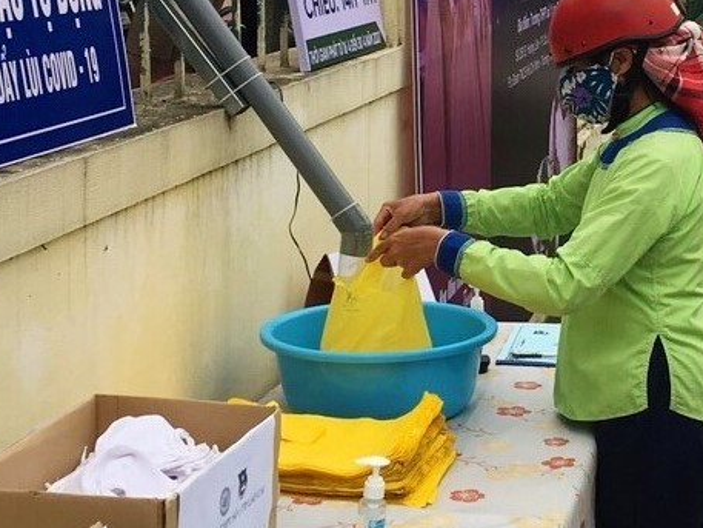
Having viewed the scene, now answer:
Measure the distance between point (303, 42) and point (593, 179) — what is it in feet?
3.48

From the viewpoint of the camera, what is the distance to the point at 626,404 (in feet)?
10.7

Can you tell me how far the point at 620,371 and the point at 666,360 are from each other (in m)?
0.10

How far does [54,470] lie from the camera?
104 inches

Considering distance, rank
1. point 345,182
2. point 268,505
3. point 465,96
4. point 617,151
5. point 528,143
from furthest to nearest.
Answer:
point 528,143 → point 465,96 → point 345,182 → point 617,151 → point 268,505

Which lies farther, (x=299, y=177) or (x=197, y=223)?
(x=299, y=177)

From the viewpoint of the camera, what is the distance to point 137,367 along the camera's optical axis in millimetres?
3285

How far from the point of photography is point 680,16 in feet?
10.6

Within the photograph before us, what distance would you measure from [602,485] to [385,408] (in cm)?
50

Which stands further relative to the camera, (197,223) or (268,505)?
(197,223)

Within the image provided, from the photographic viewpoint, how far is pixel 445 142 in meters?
5.56

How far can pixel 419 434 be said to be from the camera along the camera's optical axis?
3.13 metres

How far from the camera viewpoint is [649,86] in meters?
3.24

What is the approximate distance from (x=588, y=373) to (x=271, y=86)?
1.06 m

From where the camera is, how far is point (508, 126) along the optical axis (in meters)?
6.52

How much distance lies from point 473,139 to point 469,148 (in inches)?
1.8

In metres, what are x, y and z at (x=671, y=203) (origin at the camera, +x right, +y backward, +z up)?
(0.64, -3.11, 0.12)

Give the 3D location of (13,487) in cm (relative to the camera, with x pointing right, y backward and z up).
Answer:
(-53, -251, -35)

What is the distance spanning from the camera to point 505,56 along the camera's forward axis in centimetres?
640

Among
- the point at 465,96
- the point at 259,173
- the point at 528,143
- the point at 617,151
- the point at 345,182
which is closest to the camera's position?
the point at 617,151

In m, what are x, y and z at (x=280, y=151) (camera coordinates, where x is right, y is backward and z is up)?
(-0.18, -4.10, 0.29)

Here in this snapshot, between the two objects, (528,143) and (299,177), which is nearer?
(299,177)

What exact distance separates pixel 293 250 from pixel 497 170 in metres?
2.25
